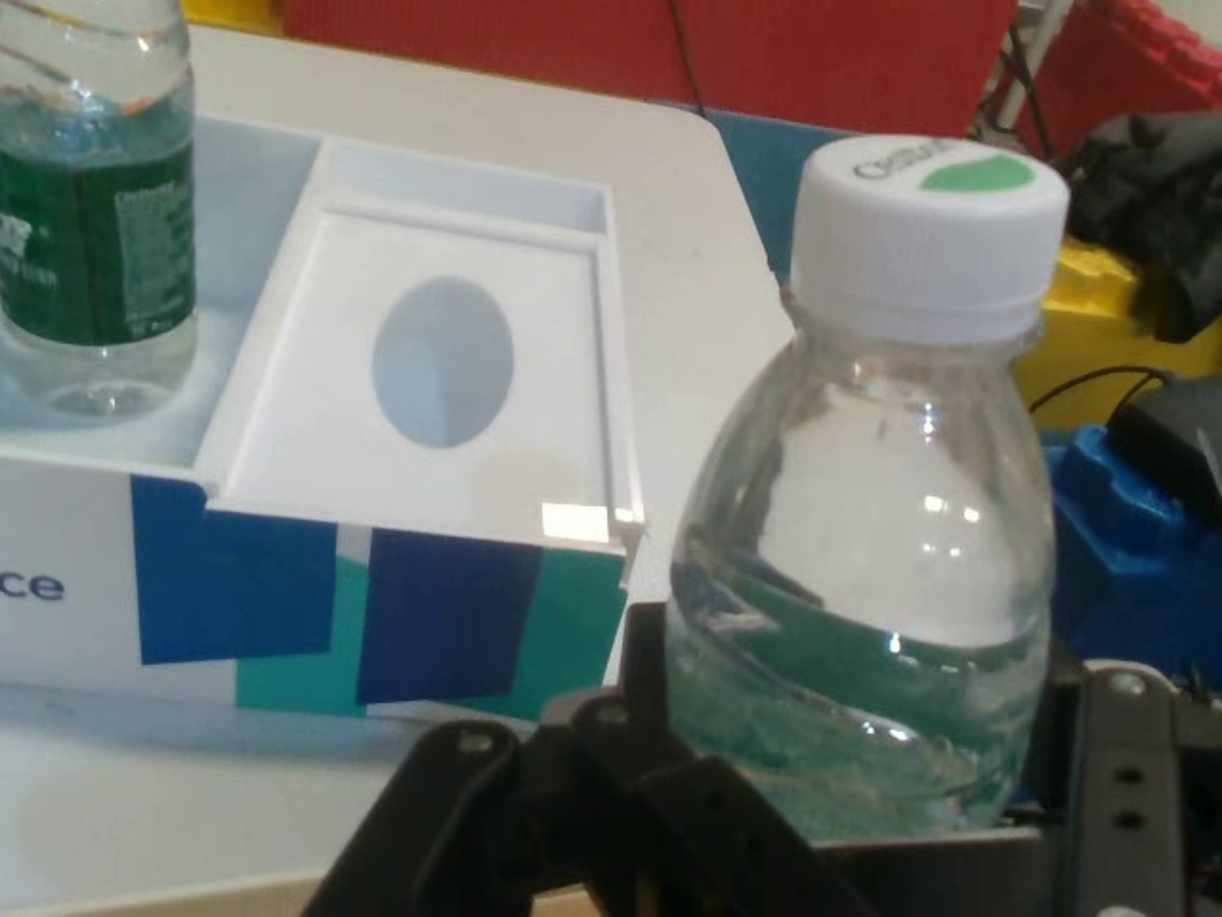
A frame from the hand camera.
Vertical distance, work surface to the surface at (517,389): 7.3 cm
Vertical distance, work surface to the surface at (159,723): 0.0 cm
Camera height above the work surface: 26.3 cm
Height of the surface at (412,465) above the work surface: 7.3 cm
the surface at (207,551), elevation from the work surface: 5.8 cm
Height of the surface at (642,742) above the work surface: 16.1 cm
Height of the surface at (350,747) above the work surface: 0.0 cm
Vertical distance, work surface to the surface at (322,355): 7.3 cm
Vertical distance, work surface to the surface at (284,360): 7.3 cm
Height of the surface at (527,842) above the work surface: 14.8 cm
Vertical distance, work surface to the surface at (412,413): 6.7 cm
